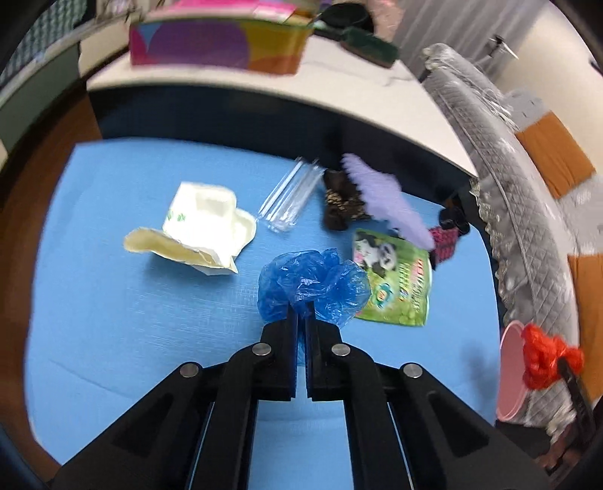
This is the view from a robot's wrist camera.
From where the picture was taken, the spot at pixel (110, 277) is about 0.172 m away.
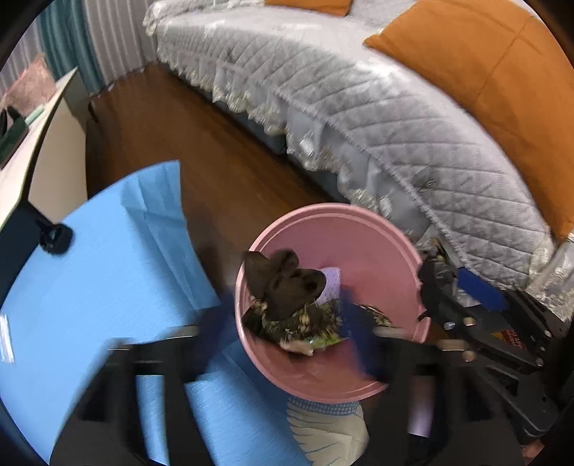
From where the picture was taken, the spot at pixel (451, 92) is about 0.219 m away.
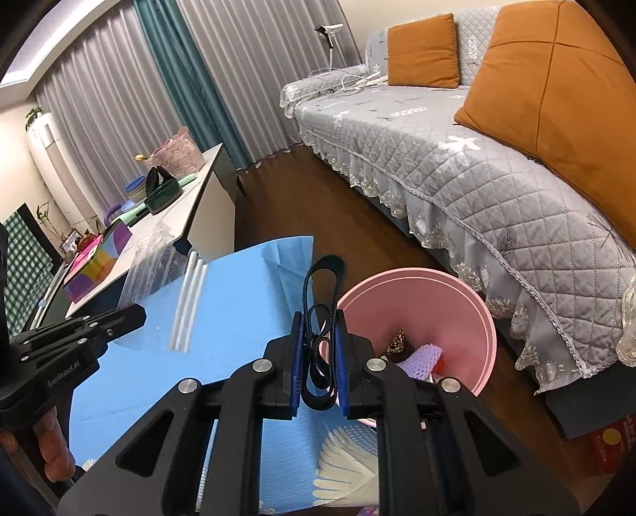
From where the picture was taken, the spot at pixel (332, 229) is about 0.996 m away.
